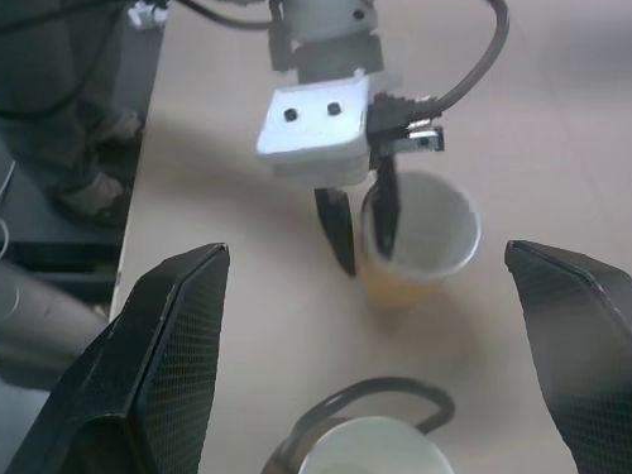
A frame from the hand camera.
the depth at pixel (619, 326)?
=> approximately 68 mm
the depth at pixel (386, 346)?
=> approximately 338 mm
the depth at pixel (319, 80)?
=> approximately 258 mm
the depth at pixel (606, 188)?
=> approximately 444 mm
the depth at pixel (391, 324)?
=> approximately 347 mm
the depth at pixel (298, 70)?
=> approximately 265 mm
